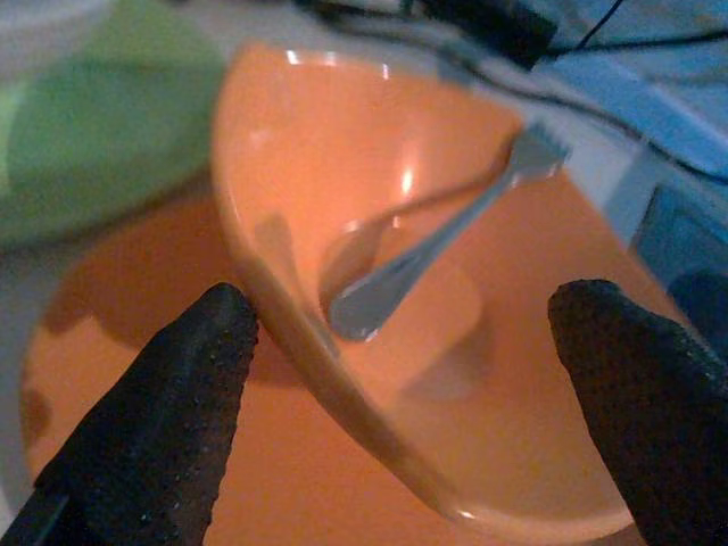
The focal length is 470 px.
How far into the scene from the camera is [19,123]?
7.22 inches

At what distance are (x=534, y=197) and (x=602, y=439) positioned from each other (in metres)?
0.139

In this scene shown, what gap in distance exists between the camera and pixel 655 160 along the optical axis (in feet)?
1.278

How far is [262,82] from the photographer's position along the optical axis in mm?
150

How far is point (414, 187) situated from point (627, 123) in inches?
12.00

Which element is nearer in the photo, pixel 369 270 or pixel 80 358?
pixel 80 358

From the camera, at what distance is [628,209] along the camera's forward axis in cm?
33.0

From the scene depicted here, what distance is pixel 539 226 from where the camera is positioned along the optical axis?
0.199 m

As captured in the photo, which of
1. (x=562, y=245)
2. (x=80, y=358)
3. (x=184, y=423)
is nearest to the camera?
(x=184, y=423)

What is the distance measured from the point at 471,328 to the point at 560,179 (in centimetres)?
7.8

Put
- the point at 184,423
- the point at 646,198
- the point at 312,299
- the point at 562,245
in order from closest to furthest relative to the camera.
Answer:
the point at 184,423
the point at 312,299
the point at 562,245
the point at 646,198

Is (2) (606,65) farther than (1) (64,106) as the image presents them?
Yes

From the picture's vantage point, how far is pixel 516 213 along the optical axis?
0.203 m

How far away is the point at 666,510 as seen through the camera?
6.6 centimetres

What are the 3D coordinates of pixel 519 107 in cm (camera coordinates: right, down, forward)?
(11.9, -13.0, 35.8)

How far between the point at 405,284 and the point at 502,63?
1.005 feet

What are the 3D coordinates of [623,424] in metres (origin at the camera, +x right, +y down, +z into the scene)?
(0.043, 0.026, 0.076)

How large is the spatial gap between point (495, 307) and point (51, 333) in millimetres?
159

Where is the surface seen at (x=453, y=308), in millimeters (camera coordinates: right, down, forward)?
(36, 15, 191)

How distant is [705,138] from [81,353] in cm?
47.6

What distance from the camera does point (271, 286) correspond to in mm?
101

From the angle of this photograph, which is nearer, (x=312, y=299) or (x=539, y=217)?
(x=312, y=299)

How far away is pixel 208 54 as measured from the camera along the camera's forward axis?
246 millimetres
